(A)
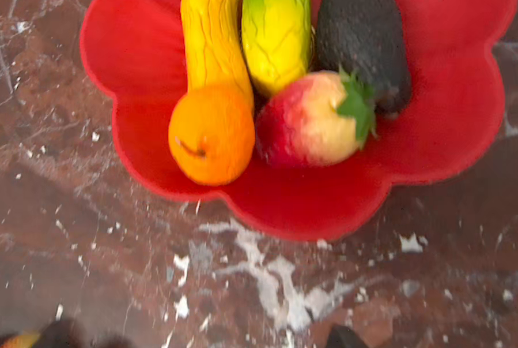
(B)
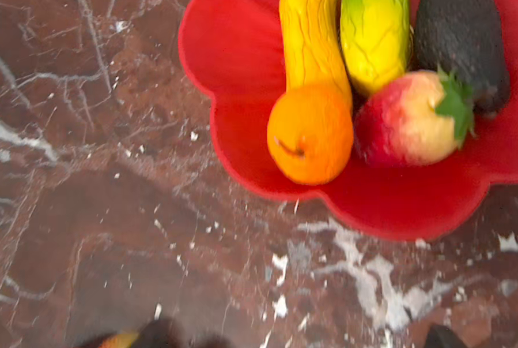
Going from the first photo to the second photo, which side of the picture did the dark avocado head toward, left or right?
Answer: Right
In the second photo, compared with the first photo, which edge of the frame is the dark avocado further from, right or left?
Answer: Left
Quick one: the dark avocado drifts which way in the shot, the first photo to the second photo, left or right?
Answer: Right
